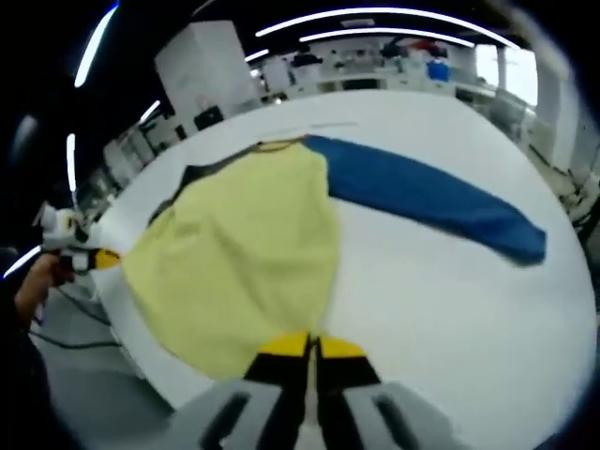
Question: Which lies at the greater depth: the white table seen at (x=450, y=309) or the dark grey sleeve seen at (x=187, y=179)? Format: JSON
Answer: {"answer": "dark grey sleeve"}

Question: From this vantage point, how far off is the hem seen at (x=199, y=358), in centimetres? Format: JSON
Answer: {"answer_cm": 12.9}

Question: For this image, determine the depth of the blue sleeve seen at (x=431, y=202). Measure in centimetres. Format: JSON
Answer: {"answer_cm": 18.4}

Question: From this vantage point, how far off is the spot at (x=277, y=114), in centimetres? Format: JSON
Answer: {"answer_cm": 66.0}

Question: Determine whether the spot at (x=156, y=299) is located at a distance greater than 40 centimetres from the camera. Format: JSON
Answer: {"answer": false}

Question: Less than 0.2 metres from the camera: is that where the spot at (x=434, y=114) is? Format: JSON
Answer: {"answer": false}

